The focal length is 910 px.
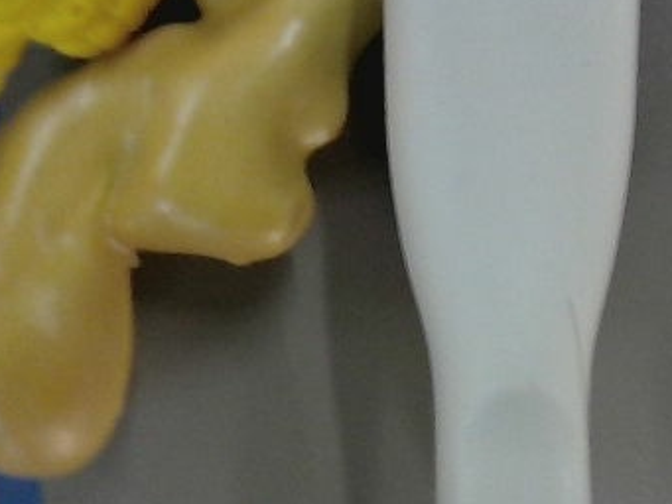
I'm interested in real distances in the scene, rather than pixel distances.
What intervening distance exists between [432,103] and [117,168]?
6.4cm

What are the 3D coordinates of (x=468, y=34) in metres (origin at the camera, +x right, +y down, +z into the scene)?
(0.018, -0.029, 0.120)

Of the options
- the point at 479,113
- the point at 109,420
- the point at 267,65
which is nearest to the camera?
the point at 479,113

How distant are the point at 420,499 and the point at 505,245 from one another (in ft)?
0.30

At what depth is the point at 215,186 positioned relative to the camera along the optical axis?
0.16 meters

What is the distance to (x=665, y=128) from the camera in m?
0.18

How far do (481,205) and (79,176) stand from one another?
0.247ft

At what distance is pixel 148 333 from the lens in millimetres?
193

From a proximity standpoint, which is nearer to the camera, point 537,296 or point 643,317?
point 537,296

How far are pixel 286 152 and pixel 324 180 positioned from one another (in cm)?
2.7

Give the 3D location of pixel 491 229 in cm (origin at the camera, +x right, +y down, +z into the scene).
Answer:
(2.1, -0.3, 12.1)

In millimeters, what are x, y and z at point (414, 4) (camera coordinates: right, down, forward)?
(11, -34, 123)

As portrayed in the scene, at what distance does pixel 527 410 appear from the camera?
0.12 m

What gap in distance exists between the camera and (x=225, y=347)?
0.631 ft

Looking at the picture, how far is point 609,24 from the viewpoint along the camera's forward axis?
0.394 feet

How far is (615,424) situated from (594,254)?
8.2 cm

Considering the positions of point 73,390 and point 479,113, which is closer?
point 479,113

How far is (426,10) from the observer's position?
0.401 feet

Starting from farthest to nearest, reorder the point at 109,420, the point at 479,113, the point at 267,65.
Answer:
the point at 109,420 > the point at 267,65 > the point at 479,113

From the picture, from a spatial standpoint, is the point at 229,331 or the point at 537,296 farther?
the point at 229,331

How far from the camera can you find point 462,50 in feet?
0.39

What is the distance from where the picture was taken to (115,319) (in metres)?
0.17

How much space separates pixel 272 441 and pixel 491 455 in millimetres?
82
